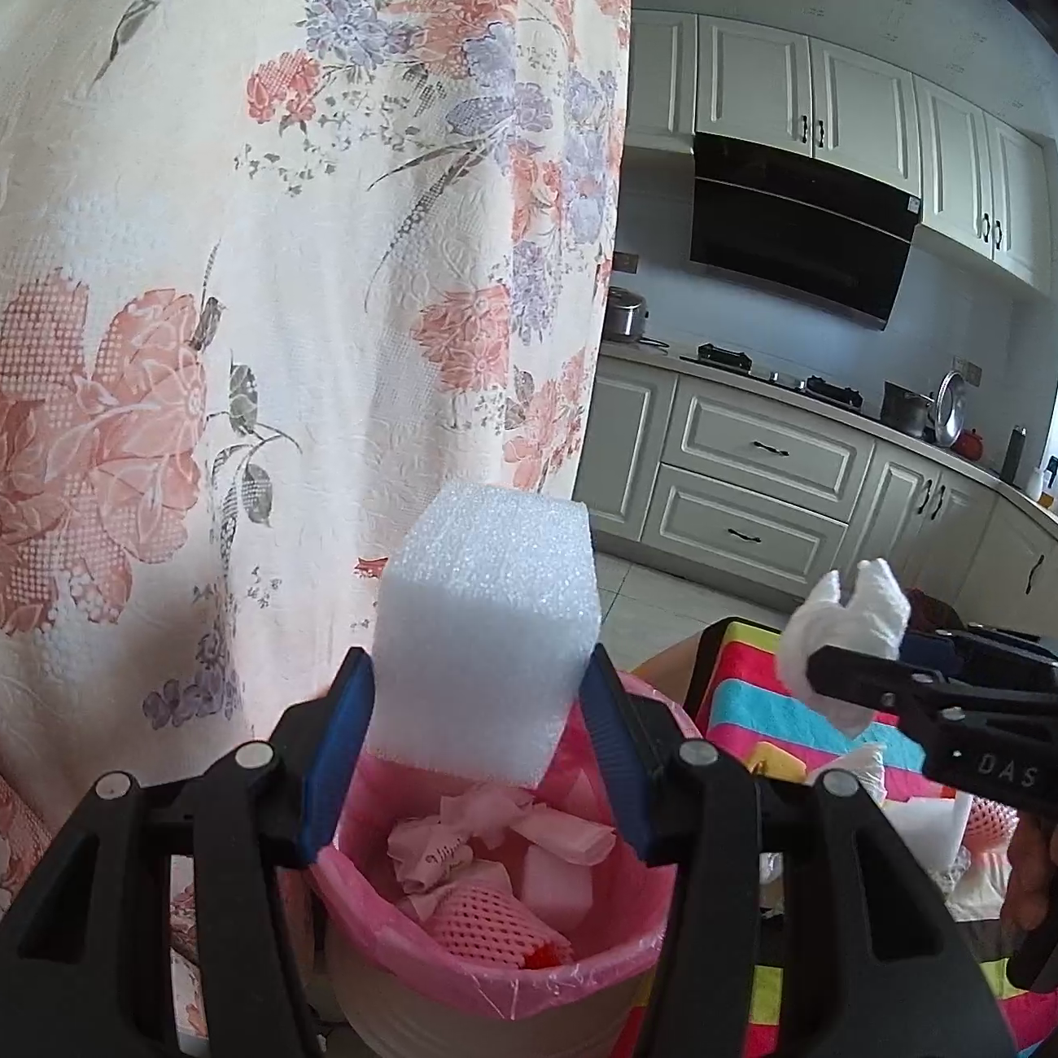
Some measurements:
Operator: When you look at this photo, can you tell me which of the two, the pink bag at (631, 916) or the white tissue at (870, 622), is positioned farther away from the camera that took it? Tell me briefly.
Robot: Farther: the pink bag
Operator: How wide is the white foam block at (490, 611) from the gripper's point of view? Tell me briefly.
Robot: Around 0.050 m across.
